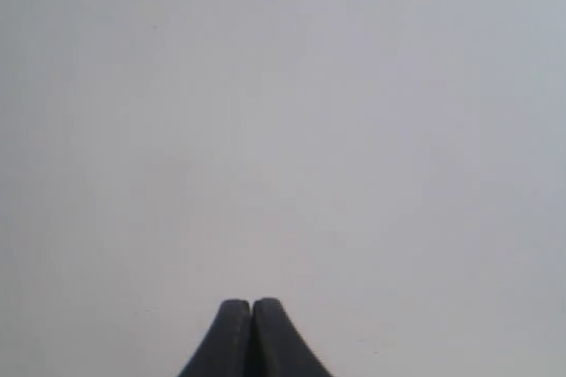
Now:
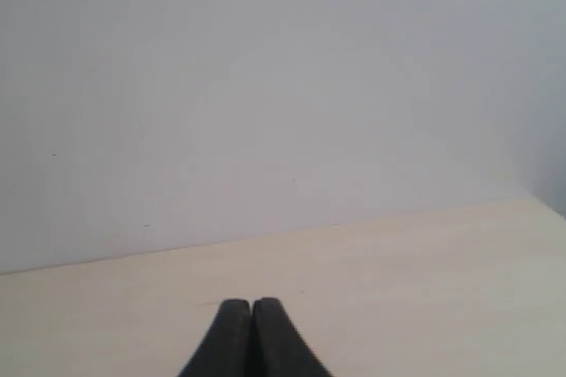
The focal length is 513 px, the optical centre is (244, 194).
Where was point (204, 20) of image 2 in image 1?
[299, 199]
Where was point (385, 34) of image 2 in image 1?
[477, 219]
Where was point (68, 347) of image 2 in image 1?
out of view
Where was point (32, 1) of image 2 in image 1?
[149, 179]
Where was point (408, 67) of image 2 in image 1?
[502, 250]
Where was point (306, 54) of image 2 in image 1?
[396, 233]
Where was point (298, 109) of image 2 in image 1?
[387, 283]
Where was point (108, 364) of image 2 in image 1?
out of view
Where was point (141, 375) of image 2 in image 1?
out of view
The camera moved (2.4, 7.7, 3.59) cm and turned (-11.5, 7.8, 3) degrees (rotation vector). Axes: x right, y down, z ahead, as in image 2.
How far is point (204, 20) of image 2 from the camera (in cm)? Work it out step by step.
Match in image 1: (299, 199)
Lens distortion: small
Without the rotation = (299, 199) rotated by (11.5, -7.8, -3) degrees = (227, 94)
Shift in y = 94 - 20 = 74 px
Pixels from centre = 94 - 194 = -100 px
Depth = (focal length * move down - pixels from centre * move ahead) / shift = (513 * 7.7 - (-100) * 3.59) / 74 = (3950.1 - (-359)) / 74 = 4309.1 / 74 = 58.2 cm
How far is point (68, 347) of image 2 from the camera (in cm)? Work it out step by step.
Match in image 1: out of view, so can't triangulate
Depth by eye ≈ 55.6 cm
